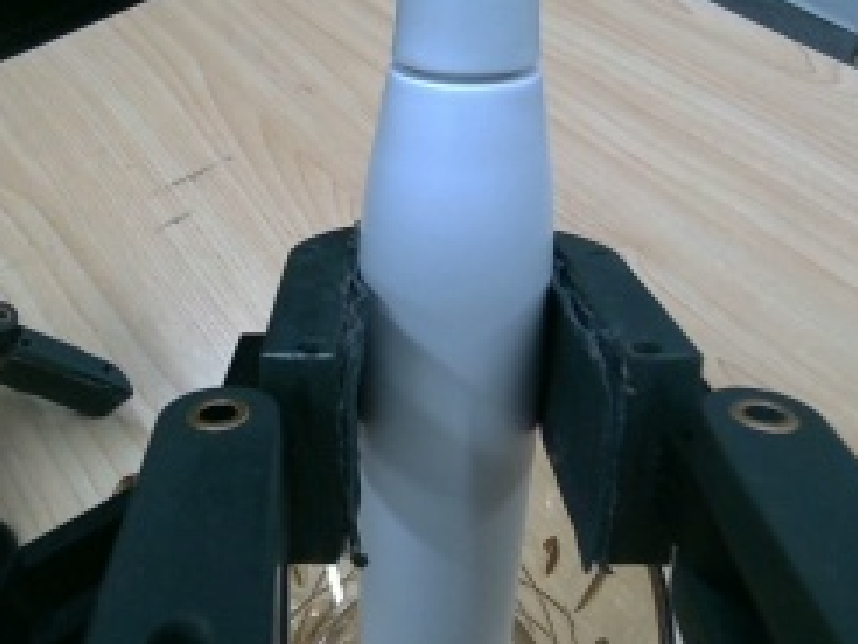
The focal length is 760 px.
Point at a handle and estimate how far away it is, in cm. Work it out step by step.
Location: (457, 176)
Opposite edges: (358, 244), (551, 244)
Span in the image = 551 − 358 = 193 px
Actual span ≈ 2.3 cm
Distance = focal length × actual span / span in the image = 760 × 2.3 / 193 = 9.1 cm
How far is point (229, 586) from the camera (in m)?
0.051
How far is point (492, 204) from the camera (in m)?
0.084
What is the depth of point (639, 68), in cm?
37.2
